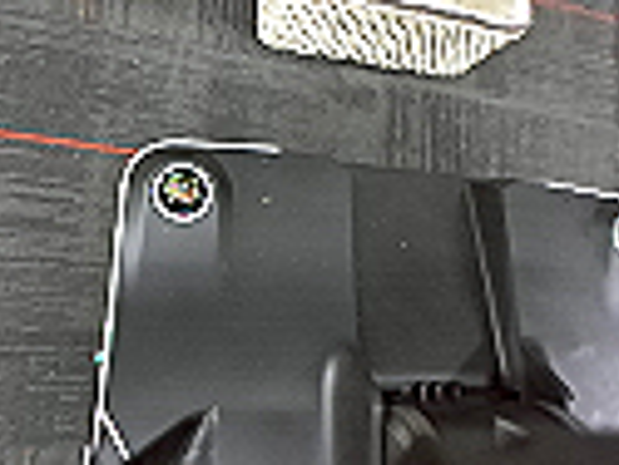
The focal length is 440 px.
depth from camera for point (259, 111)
28.7in
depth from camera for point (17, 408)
22.1in
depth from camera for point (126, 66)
25.9in
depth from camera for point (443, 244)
21.1in
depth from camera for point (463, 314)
20.2in
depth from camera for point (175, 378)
14.4in
